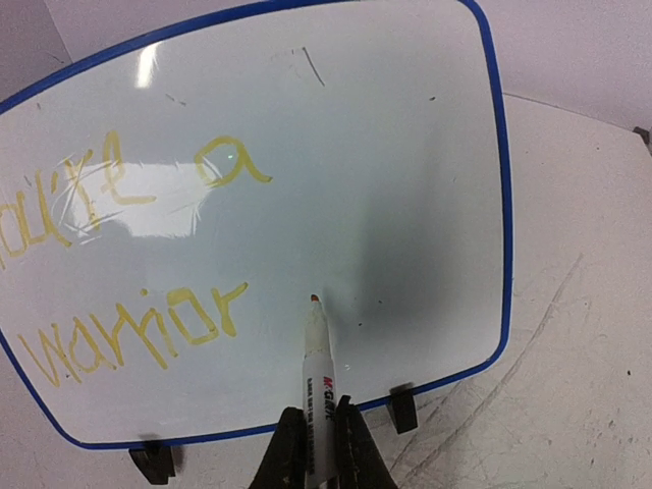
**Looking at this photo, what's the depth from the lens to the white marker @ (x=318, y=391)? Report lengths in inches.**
3.8 inches

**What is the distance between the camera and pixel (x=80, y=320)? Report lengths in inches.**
5.8 inches

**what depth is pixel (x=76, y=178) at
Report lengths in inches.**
5.0 inches

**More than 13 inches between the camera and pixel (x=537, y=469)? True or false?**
False

